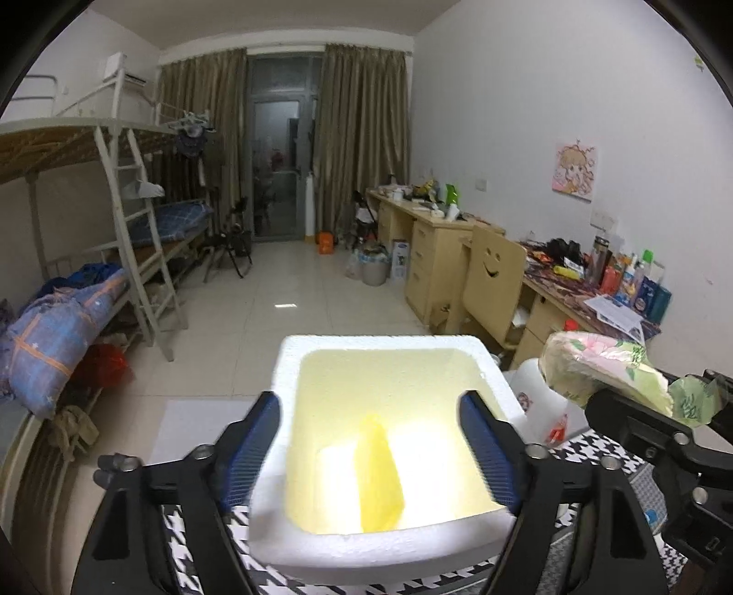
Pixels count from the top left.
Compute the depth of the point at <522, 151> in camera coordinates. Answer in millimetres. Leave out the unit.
1407

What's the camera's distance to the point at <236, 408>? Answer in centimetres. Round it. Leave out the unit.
35

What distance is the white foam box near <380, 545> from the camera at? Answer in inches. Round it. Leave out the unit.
4

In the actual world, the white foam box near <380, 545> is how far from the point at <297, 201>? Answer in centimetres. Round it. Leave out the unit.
379

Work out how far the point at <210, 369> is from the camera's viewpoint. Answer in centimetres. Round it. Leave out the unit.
144

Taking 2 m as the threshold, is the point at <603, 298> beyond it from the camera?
nope

